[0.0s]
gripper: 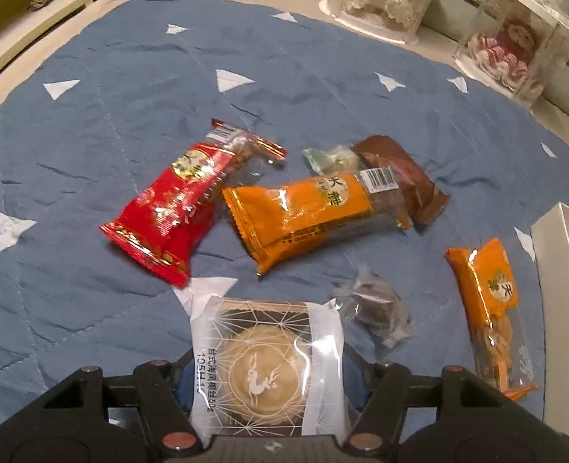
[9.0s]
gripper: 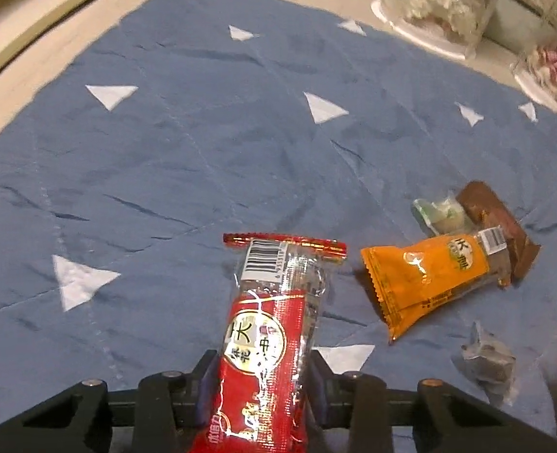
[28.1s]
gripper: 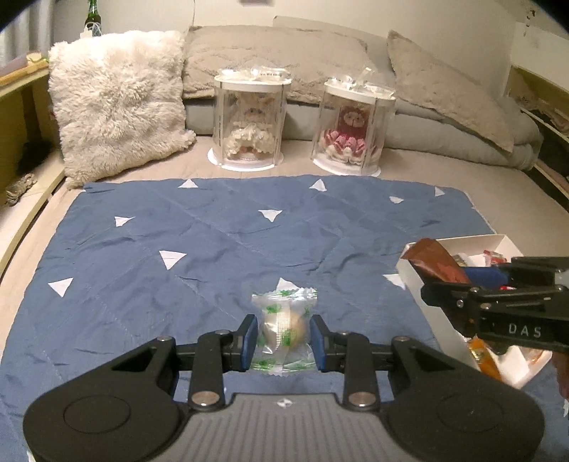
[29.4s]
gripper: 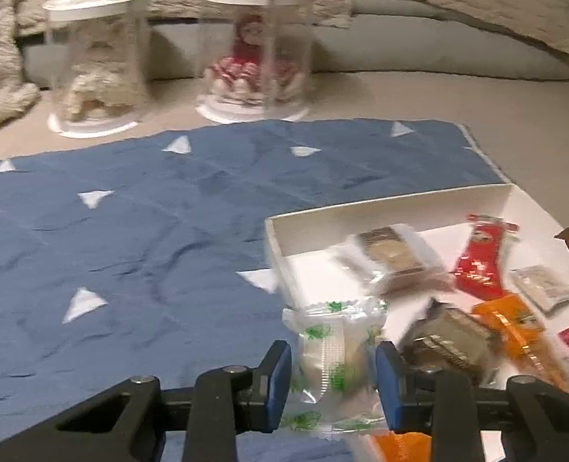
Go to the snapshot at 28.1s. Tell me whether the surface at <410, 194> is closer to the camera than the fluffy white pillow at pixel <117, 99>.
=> No.
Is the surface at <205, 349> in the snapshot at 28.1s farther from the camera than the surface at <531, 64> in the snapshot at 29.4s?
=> No.
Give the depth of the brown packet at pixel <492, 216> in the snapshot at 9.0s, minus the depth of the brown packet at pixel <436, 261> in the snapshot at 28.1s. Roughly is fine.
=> 8 cm.
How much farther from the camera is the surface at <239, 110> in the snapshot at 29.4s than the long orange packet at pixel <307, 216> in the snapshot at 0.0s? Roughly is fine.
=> 48 cm.
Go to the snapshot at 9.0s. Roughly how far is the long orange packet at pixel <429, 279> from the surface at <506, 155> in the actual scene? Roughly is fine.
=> 23 cm.
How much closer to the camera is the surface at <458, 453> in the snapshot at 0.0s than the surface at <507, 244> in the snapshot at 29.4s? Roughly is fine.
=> 41 cm.
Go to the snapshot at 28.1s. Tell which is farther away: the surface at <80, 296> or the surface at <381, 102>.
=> The surface at <381, 102>.
